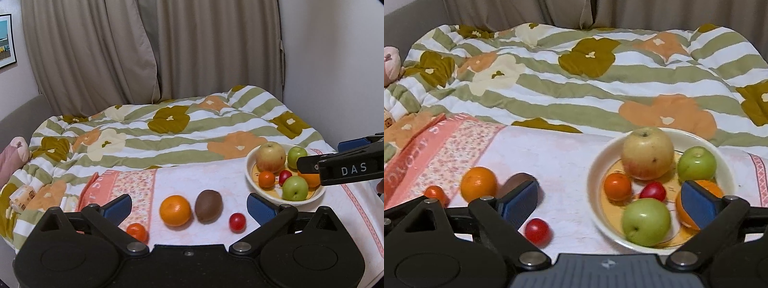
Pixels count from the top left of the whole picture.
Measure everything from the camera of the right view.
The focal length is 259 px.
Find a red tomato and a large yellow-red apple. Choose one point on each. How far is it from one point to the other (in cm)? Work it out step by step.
Red tomato: at (653, 190), depth ≈ 30.8 cm
Large yellow-red apple: at (647, 153), depth ≈ 31.9 cm
Difference in the image plane ≈ 4.6 cm
Depth difference = 31.9 - 30.8 = 1.1 cm
Total distance = sqrt(difference in the image plane^2 + depth difference^2) = sqrt(4.6^2 + 1.1^2) = 4.7 cm
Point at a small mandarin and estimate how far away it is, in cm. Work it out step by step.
Location: (617, 186)
Edge pixels: (603, 187), (631, 186)
Apparent span = sqrt((631 - 603)^2 + (187 - 186)^2) = 28 px
True span ≈ 3.5 cm
Depth = focal length * true span / apparent span = 259 * 3.5 / 28 = 32.4 cm
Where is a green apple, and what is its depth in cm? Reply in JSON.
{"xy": [697, 163], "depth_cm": 31.0}
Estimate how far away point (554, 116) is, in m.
0.788
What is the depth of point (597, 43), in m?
1.057
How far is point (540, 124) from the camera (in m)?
0.764
